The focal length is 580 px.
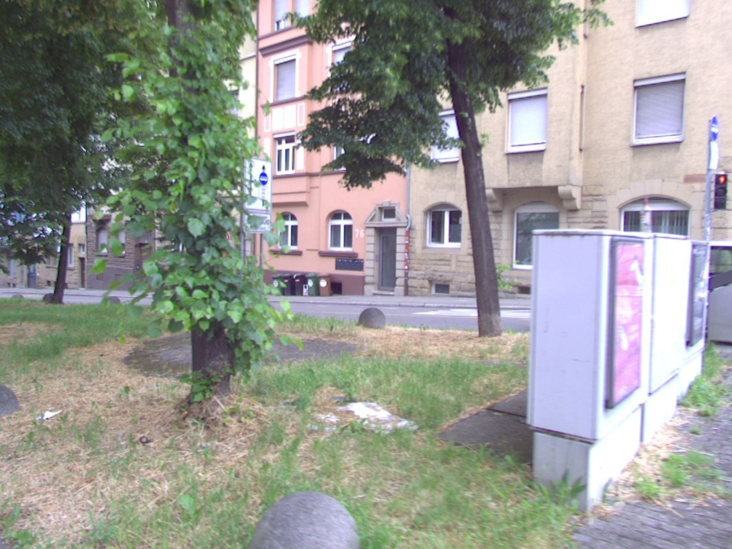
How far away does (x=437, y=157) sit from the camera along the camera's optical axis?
755 cm

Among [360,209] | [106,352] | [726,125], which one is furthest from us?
[360,209]

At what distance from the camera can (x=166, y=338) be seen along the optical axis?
902 cm

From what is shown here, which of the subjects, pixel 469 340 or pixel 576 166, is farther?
pixel 576 166

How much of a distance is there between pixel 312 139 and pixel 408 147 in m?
1.23

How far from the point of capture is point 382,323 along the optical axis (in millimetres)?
10145

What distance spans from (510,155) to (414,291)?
19.4ft

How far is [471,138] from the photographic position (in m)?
7.99

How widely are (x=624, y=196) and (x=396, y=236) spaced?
7.97 meters

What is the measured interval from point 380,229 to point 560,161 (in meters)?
7.72

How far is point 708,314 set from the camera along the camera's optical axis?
8637 millimetres

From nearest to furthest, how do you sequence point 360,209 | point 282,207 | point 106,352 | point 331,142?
point 282,207
point 331,142
point 106,352
point 360,209

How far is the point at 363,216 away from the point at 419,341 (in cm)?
1489

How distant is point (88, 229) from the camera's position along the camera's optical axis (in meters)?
38.2

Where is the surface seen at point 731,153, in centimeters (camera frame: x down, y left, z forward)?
(-299, -921, 1487)

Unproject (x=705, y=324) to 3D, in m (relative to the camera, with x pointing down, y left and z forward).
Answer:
(0.72, -5.02, 8.78)

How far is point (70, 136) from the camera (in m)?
10.6

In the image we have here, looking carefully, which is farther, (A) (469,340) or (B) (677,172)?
(B) (677,172)

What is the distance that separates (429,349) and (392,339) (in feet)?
3.85

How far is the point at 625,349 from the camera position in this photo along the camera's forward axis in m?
7.11

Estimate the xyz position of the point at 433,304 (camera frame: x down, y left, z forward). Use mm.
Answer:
(883, -2059, 17794)

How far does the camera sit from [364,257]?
22666 millimetres

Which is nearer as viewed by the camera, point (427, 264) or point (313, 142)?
point (313, 142)
